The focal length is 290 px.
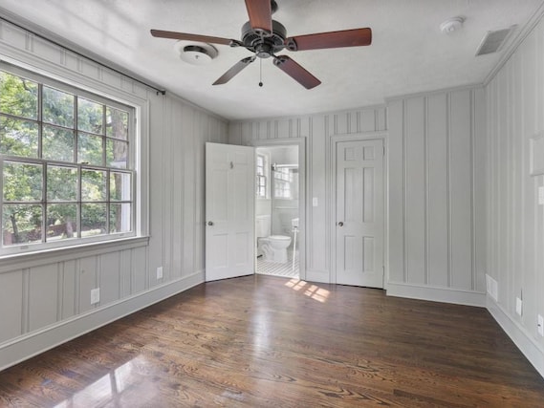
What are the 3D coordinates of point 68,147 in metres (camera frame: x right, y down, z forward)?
(-1.73, -0.48, 2.50)

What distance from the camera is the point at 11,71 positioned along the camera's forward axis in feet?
7.05

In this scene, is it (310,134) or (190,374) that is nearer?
(190,374)

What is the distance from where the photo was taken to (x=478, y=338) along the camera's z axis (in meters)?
2.35

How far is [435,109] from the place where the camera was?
3222 mm

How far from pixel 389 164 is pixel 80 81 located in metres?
3.26

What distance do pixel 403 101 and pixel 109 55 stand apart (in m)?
3.12

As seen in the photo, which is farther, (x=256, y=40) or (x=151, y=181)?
(x=151, y=181)

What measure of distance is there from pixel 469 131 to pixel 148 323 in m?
3.88

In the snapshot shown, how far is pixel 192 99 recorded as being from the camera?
3.67m

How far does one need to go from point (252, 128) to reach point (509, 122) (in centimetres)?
320

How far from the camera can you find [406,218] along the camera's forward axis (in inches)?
132

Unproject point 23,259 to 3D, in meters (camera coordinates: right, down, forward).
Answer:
(-1.79, 0.40, 2.13)

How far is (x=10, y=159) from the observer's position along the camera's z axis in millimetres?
2113

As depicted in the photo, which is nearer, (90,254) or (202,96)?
(90,254)

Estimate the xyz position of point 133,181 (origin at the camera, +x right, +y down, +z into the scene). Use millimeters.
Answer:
(-1454, -242, 3073)

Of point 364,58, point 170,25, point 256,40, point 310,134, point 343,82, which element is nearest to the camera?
point 256,40

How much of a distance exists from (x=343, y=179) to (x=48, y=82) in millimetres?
3260

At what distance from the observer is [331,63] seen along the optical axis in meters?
2.60

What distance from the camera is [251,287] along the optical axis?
383cm

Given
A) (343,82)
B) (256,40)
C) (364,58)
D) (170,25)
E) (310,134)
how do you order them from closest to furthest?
(256,40), (170,25), (364,58), (343,82), (310,134)

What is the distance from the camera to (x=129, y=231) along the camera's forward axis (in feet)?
10.1

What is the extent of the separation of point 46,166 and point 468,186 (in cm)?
403
